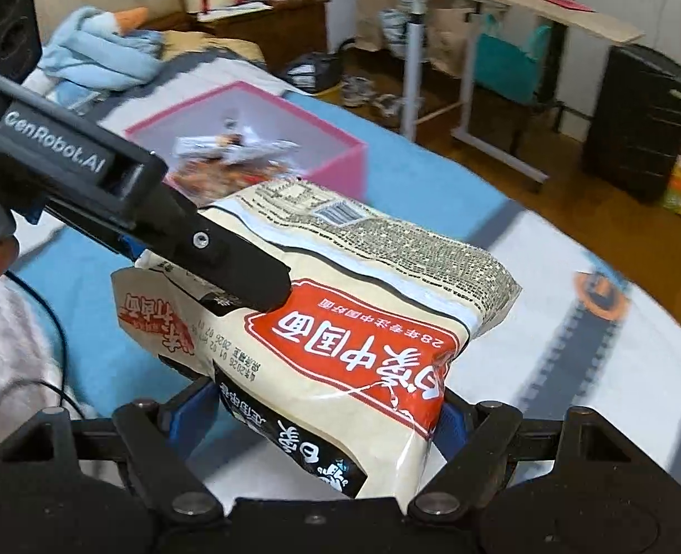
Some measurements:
Estimate how far from the lens the spot at pixel x=102, y=291 is.
A) 453 mm B) 1747 mm C) 710 mm D) 1114 mm
A
Is the spot at pixel x=410, y=291 further away from the camera than the spot at pixel x=267, y=70?
A) Yes B) No
B
Is it the case that the spot at pixel x=47, y=122 is closer to the camera than the spot at pixel x=379, y=174?
A) No B) Yes
B
Is the spot at pixel x=89, y=323 nearer the camera than the spot at pixel x=605, y=0, or is it the reverse?
A) the spot at pixel x=605, y=0 B) the spot at pixel x=89, y=323
B
